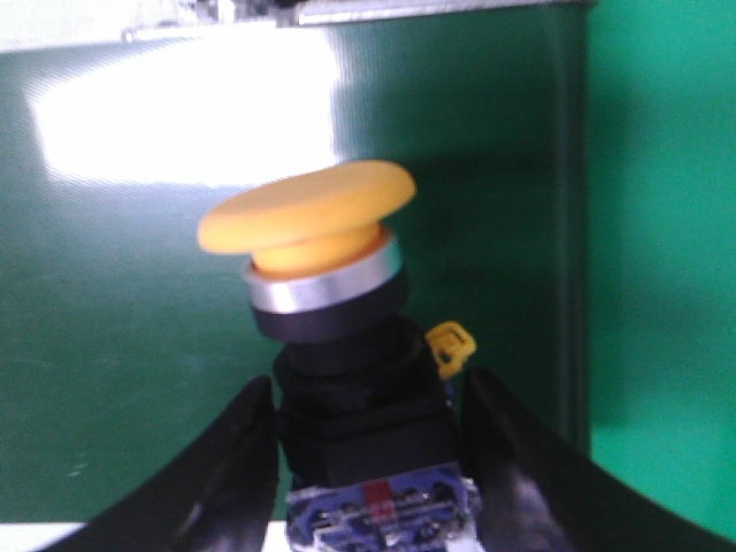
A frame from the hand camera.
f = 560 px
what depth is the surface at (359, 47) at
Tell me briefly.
It's about 15.5 cm away.

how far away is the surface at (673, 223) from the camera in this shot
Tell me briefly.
Looks like 22.3 cm.

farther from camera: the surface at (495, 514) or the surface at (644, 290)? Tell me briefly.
It's the surface at (644, 290).

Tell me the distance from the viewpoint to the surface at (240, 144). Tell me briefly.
Maybe 16.2 cm.

